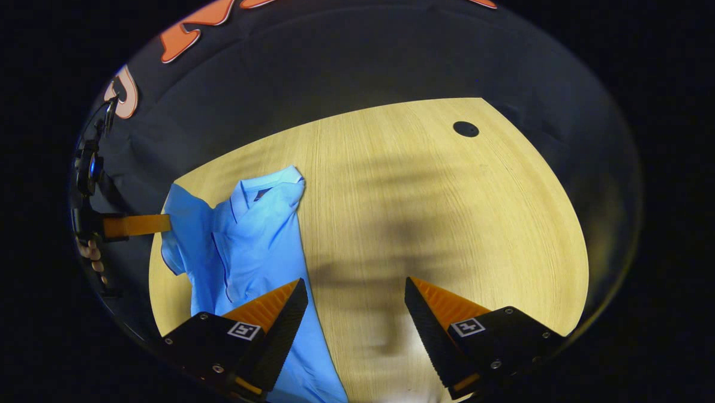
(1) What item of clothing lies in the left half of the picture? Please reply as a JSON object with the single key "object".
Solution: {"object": "shirt"}
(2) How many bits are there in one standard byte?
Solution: Eight bits
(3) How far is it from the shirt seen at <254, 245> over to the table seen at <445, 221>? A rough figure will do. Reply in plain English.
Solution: A straight line from the shirt seen at <254, 245> to the table seen at <445, 221> would be 30cm long.
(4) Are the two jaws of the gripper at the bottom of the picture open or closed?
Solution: The two jaws are open.
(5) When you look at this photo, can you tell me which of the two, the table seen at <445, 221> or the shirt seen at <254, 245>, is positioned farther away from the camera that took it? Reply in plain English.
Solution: Of the table seen at <445, 221> and the shirt seen at <254, 245>, the more remote from the camera is the shirt.
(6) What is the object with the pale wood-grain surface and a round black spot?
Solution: A table
